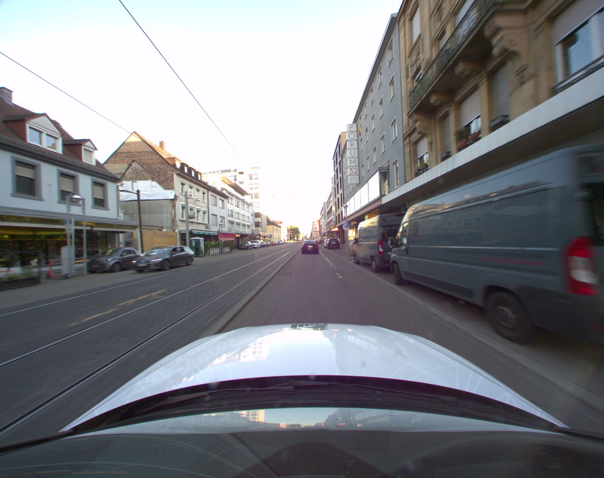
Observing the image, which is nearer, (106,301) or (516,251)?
(516,251)

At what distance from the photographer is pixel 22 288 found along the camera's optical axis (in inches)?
379

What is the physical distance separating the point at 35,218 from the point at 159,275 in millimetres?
8079

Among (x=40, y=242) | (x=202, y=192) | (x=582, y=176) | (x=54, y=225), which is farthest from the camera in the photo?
(x=202, y=192)

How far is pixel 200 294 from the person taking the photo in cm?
628

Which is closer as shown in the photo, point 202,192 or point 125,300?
point 125,300

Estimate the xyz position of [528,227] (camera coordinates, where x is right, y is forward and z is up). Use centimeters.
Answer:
(278, 282, 13)

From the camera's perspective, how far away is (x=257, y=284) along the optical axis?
7.42m

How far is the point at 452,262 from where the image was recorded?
4.35m

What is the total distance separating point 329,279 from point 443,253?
14.6 ft

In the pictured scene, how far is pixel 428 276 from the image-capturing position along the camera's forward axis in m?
5.25

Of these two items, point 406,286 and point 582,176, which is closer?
point 582,176

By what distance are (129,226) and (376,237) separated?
1954 centimetres

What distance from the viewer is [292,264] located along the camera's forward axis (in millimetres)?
14136

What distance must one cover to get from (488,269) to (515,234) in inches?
27.1

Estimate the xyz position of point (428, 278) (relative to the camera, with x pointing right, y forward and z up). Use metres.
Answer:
(2.84, 5.25, -0.93)

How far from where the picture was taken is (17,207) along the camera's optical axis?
1275 cm

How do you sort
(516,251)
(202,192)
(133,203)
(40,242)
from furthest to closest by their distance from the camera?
(202,192) → (133,203) → (40,242) → (516,251)

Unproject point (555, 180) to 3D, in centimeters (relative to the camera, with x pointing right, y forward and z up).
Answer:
(278, 252, 63)

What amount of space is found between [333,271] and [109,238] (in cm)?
1988

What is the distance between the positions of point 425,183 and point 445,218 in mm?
5885

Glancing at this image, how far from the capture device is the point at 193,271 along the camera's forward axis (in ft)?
38.7

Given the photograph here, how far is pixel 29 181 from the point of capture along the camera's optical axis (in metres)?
16.4
